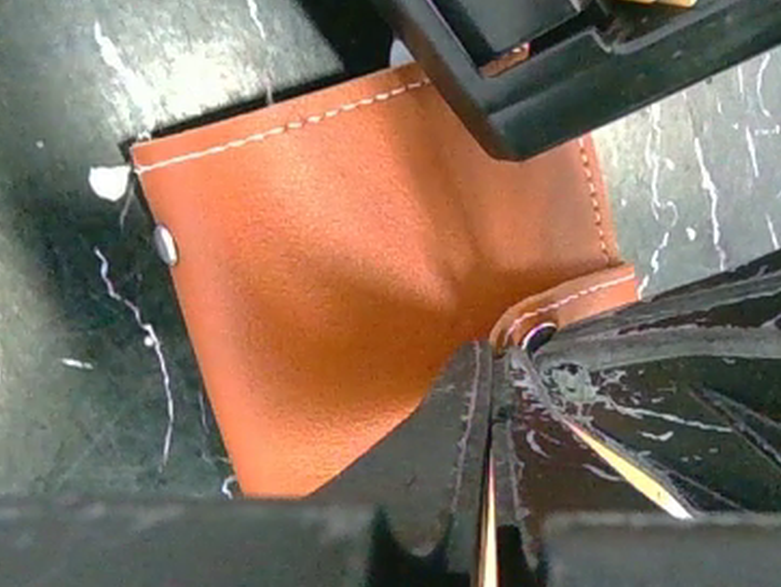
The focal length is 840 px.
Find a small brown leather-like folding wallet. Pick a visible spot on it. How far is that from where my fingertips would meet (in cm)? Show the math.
Where the fingertips would meet: pixel (488, 367), depth ≈ 14.9 cm
Small brown leather-like folding wallet: pixel (354, 240), depth ≈ 13.8 cm
Ahead = object depth - fingertip depth = 13.8 - 14.9 = -1.1 cm
Right of the fingertips ≈ -2.2 cm
Down from the fingertips ≈ -2.2 cm
Straight-line distance = √(ahead² + right² + down²) = √((-1.1)² + (-2.2)² + (-2.2)²) = 3.3 cm
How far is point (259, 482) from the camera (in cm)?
14.0
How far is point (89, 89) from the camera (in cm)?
12.8
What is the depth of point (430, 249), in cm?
14.4
